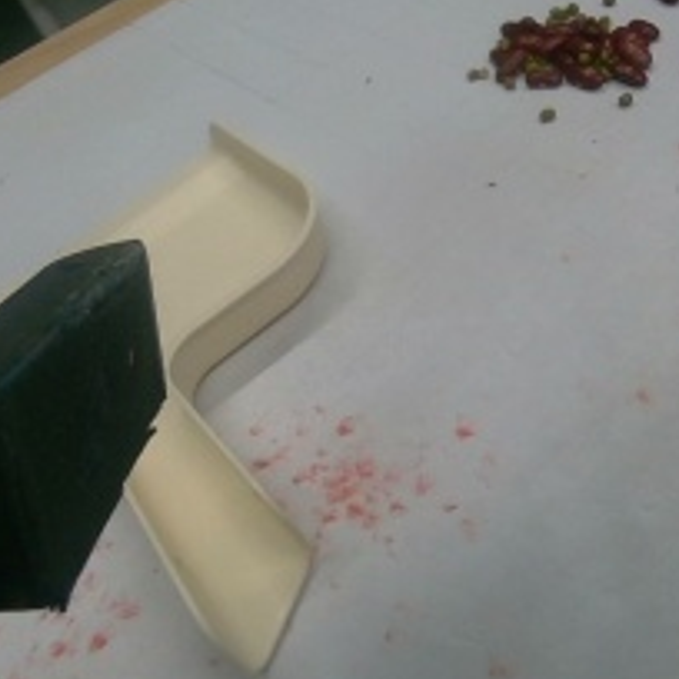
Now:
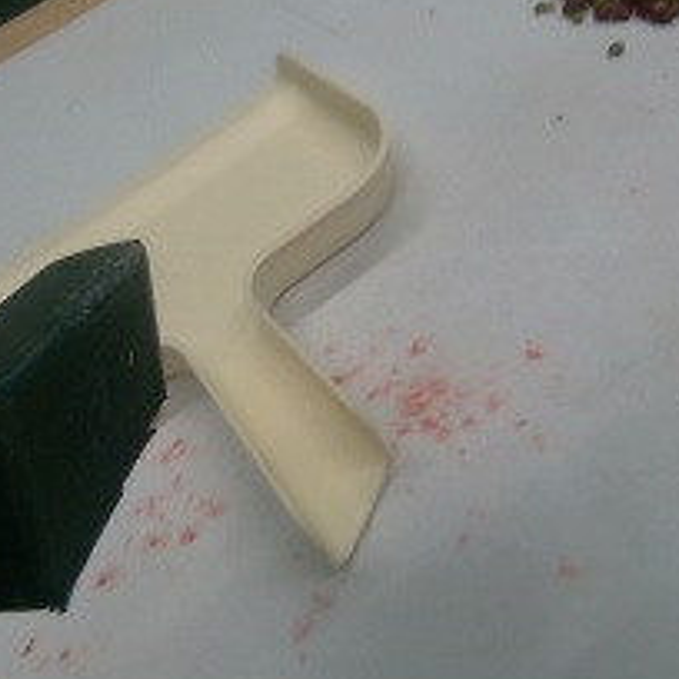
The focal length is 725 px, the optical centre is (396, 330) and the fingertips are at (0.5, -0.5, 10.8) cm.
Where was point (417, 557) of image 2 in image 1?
[341, 659]
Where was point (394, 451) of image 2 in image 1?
[318, 541]
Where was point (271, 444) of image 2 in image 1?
[183, 540]
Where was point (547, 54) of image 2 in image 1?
[480, 121]
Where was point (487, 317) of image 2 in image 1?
[417, 393]
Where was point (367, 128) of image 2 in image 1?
[297, 198]
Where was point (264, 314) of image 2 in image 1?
[183, 398]
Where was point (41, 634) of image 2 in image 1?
out of view
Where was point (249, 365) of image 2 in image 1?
[166, 453]
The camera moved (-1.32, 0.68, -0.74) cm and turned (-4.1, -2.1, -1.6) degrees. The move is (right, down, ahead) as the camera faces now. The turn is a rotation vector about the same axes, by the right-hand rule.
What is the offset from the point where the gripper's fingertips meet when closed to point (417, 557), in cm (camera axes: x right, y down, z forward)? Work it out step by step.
In image 1: (341, 659)
Lens distortion: small
With the camera's turn undone = (341, 659) rotated by (4.1, 2.1, 1.6) degrees = (361, 596)
Disparity in x = 361 - 417 = -56 px
Pixels from centre = 361 - 396 = -35 px
Depth = (focal length × move right - pixels from centre × move ahead) / disparity = (725 × (-1.32) - (-35) × (-0.74)) / (-56) = (-957 - 25.9) / (-56) = -982.9 / (-56) = 17.6 cm
Right of the camera = (x - centre x) × depth / focal length = (417 - 396) × 17.6 / 725 = 0.5 cm
Down from the camera = (y - centre y) × depth / focal length = (557 - 330) × 17.6 / 725 = 5.5 cm
Offset = (right, down, depth) - fingertips = (0.5, 5.5, 17.6) - (0.5, -0.5, 10.8) = (0.0, 6.0, 6.8) cm
Between the fingers? no
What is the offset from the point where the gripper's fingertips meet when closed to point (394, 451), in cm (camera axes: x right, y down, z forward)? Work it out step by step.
In image 1: (318, 541)
Lens distortion: small
With the camera's turn undone = (318, 541) rotated by (4.1, 2.1, 1.6) degrees = (341, 483)
Disparity in x = 341 - 394 = -53 px
Pixels from centre = 341 - 396 = -55 px
Depth = (focal length × move right - pixels from centre × move ahead) / disparity = (725 × (-1.32) - (-55) × (-0.74)) / (-53) = (-957 - 40.7) / (-53) = -997.7 / (-53) = 18.8 cm
Right of the camera = (x - centre x) × depth / focal length = (394 - 396) × 18.8 / 725 = -0.1 cm
Down from the camera = (y - centre y) × depth / focal length = (451 - 330) × 18.8 / 725 = 3.1 cm
Offset = (right, down, depth) - fingertips = (-0.1, 3.1, 18.8) - (0.5, -0.5, 10.8) = (-0.6, 3.6, 8.0) cm
Between the fingers? no
